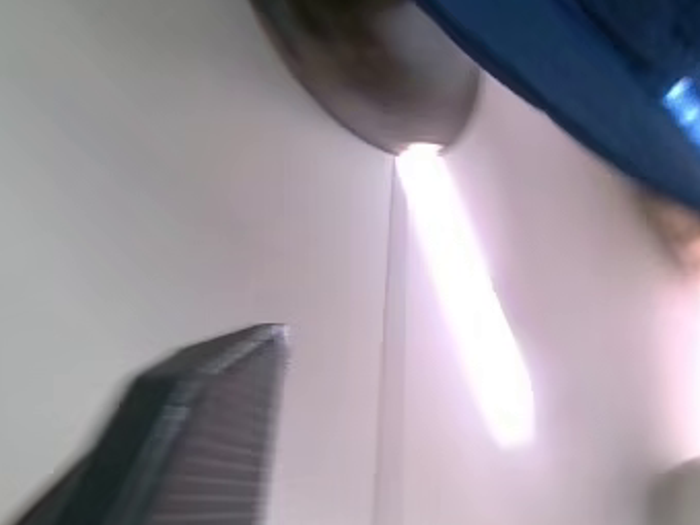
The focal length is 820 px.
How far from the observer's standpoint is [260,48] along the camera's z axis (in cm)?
29.9

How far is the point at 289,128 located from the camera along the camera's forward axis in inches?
11.87

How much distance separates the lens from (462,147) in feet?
1.275

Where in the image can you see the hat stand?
[348,21]

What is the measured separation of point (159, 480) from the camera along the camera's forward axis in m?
0.067

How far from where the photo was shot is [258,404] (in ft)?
0.304

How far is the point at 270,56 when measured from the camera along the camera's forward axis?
0.302 meters

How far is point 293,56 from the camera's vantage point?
30.9 centimetres

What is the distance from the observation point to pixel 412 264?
33.9cm
